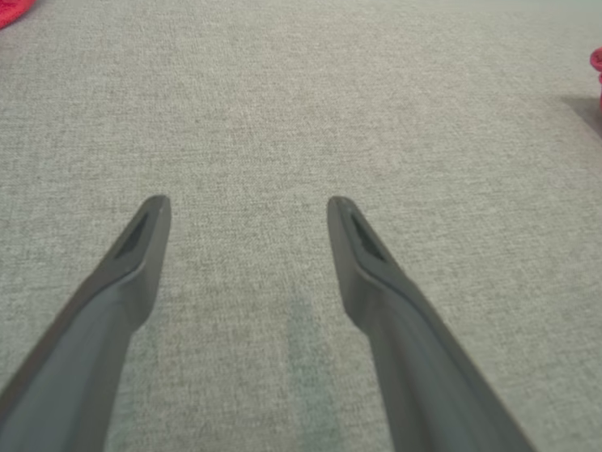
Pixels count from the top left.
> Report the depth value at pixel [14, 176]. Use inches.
~5.0 in
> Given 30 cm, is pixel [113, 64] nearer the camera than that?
Yes
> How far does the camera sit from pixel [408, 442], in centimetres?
~7.1 cm
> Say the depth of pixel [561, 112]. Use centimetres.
~23.3 cm
